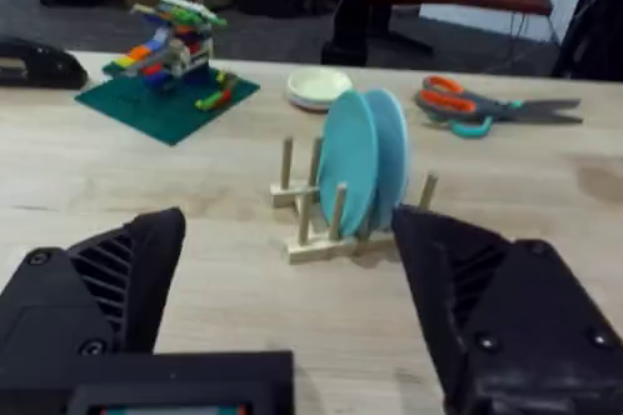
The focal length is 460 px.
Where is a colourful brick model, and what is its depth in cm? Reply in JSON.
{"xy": [172, 84], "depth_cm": 55.8}
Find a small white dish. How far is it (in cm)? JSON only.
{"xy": [317, 88], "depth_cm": 56.3}
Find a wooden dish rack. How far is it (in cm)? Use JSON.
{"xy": [320, 250], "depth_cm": 36.8}
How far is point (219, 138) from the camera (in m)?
0.50
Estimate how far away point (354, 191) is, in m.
0.35
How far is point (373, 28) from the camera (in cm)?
272.4
